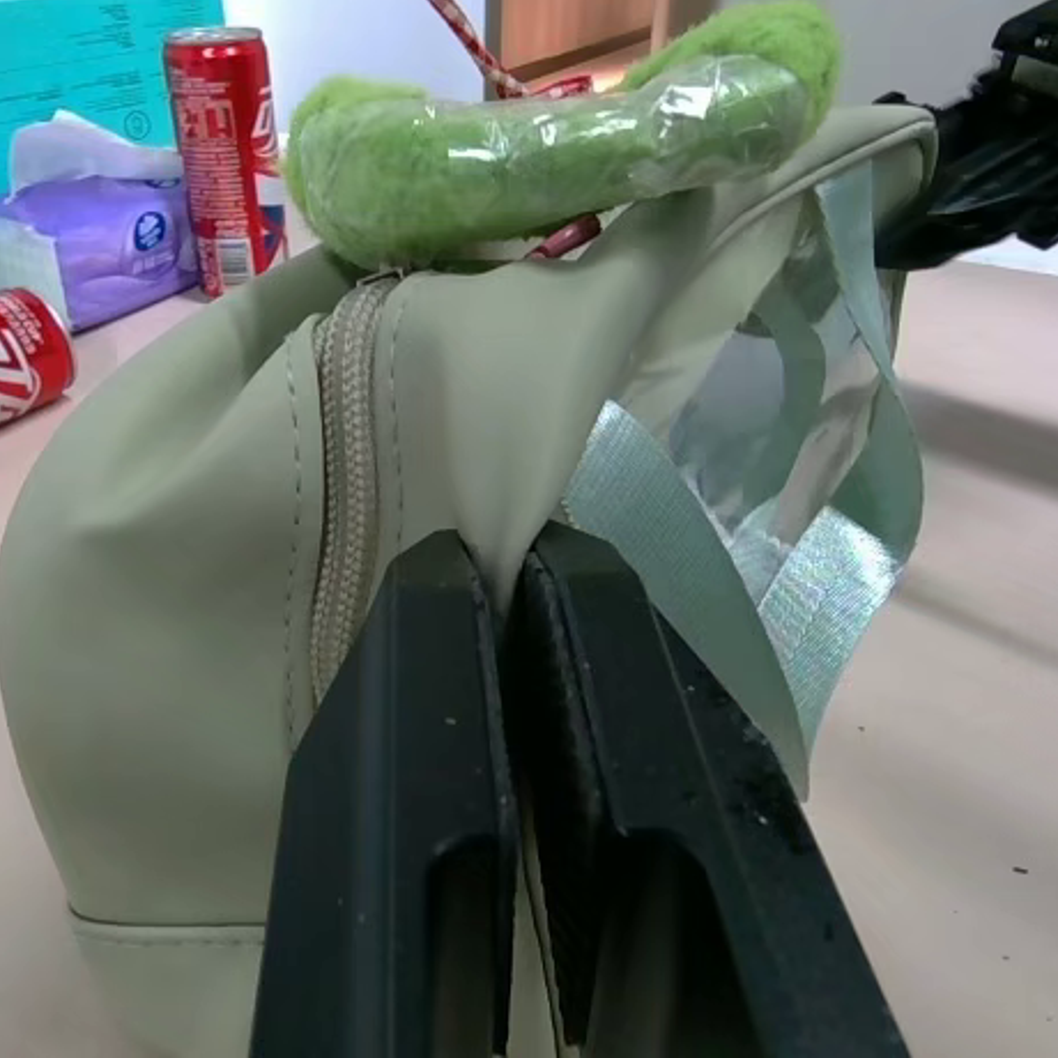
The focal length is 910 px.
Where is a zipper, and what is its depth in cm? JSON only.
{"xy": [343, 481], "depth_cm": 11.2}
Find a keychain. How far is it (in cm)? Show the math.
Position in the image: (550, 152)
Endpoints: (294, 113), (794, 150)
Span in the image = sqrt((794 - 294)**2 + (150 - 113)**2) = 501 px
Actual span ~ 6.6 cm
Depth = focal length * actual span / span in the image = 910 * 6.6 / 501 = 12.0 cm
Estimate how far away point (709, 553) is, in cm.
11.8
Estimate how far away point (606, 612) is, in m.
0.074
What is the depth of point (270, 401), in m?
0.116
